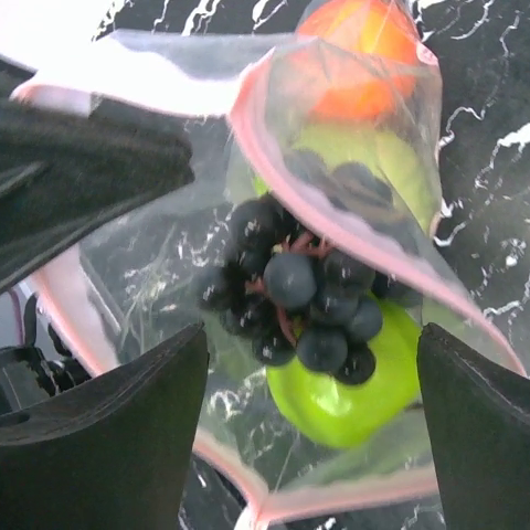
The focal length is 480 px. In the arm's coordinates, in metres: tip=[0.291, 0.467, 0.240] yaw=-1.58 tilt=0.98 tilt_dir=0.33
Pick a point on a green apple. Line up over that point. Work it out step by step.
Green apple: pixel (346, 400)
Where the gripper would land: (334, 326)
Offset right in the image ≈ -0.010 m (measured in the arm's xy plane; from this camera angle, the point appears right of the landing spot)
Offset up in the image ≈ -0.034 m
Image right, in the arm's axes = (cos(yaw), sin(yaw)) = (cos(-1.58), sin(-1.58)) = (-0.009, -1.000)
Image up, in the arm's axes = (-sin(yaw), cos(yaw)) = (1.000, -0.009)
Move = offset right × image right + offset up × image up = -0.010 × (-0.009, -1.000) + (-0.034) × (1.000, -0.009) = (-0.034, 0.010) m
New position = tip + move = (0.291, 0.467) + (-0.034, 0.010) = (0.257, 0.477) m
Length of the move = √((-0.034)² + 0.010²) = 0.035 m
Lined up already (within 0.02 m)? 0.035 ≥ 0.02, so no
